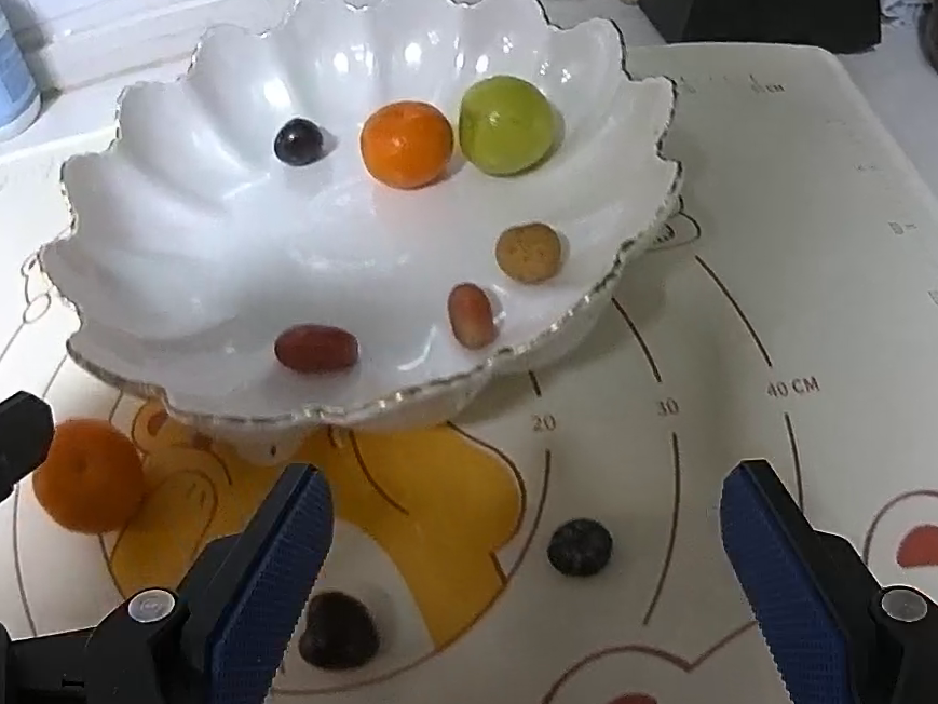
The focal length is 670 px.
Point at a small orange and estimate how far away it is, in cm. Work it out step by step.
Position in the image: (407, 145)
Opposite edges: (359, 145), (453, 145)
Span in the image = 453 - 359 = 94 px
Physical span ≈ 4.6 cm
Depth = focal length × physical span / span in the image = 670 × 4.6 / 94 = 32.8 cm
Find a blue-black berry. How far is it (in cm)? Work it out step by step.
Position in the image: (580, 545)
Opposite edges: (547, 548), (613, 548)
Span in the image = 613 - 547 = 66 px
Physical span ≈ 2.2 cm
Depth = focal length × physical span / span in the image = 670 × 2.2 / 66 = 22.3 cm
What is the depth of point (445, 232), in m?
0.31
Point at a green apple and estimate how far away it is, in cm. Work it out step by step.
Position in the image: (506, 124)
Opposite edges: (468, 89), (542, 163)
Span in the image = √((542 - 468)² + (163 - 89)²) = 105 px
Physical span ≈ 5.1 cm
Depth = focal length × physical span / span in the image = 670 × 5.1 / 105 = 32.5 cm
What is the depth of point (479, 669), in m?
0.19
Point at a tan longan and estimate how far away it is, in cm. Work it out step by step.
Position in the image: (527, 253)
Opposite edges: (495, 253), (563, 253)
Span in the image = 563 - 495 = 68 px
Physical span ≈ 2.8 cm
Depth = focal length × physical span / span in the image = 670 × 2.8 / 68 = 27.6 cm
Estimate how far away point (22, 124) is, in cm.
41.1
